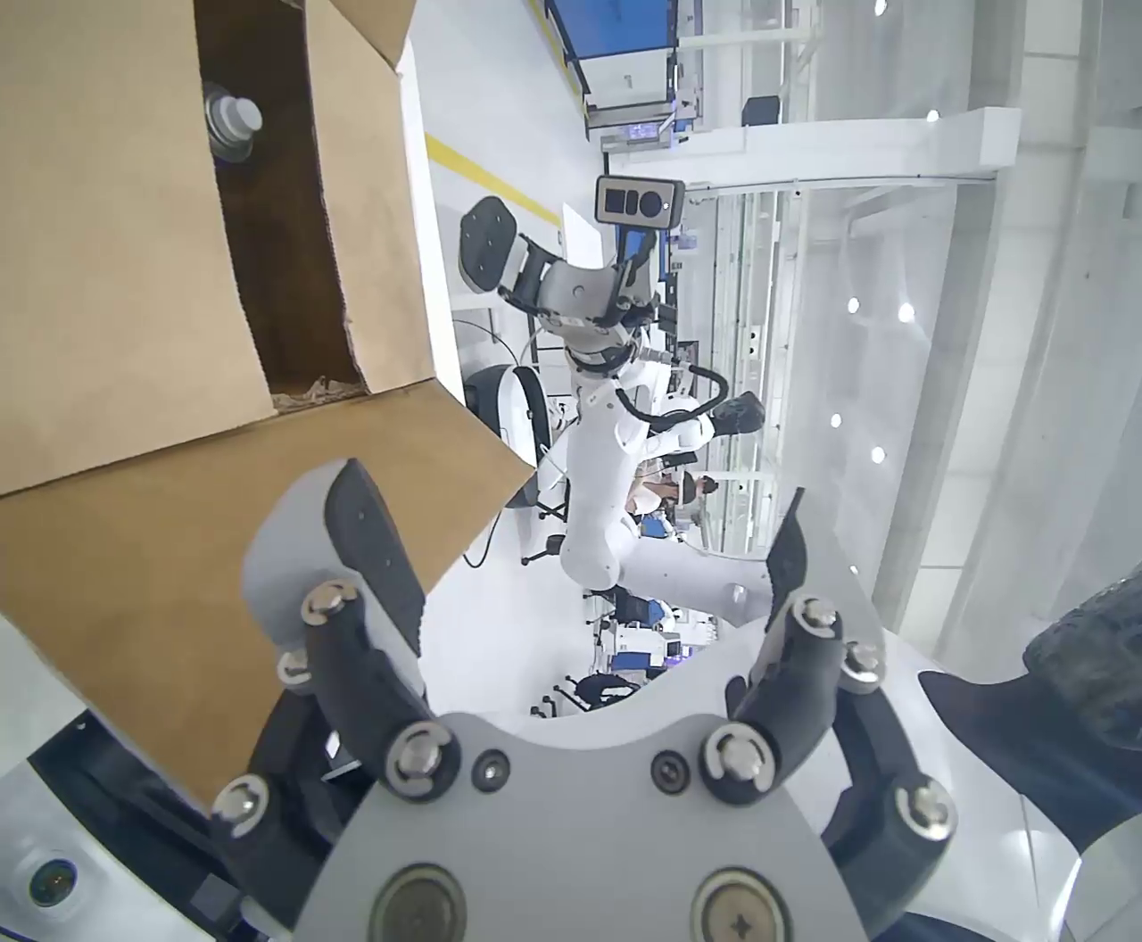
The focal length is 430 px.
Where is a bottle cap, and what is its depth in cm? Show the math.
Position in the image: (229, 116)
Endpoints: (239, 98), (239, 142)
Apparent size = 142 - 98 = 44 px
Physical size ≈ 2.3 cm
Distance = focal length × physical size / apparent size = 430 × 2.3 / 44 = 22.5 cm
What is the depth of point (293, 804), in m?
0.066
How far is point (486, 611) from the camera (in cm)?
249.5
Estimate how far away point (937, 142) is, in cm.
396.6
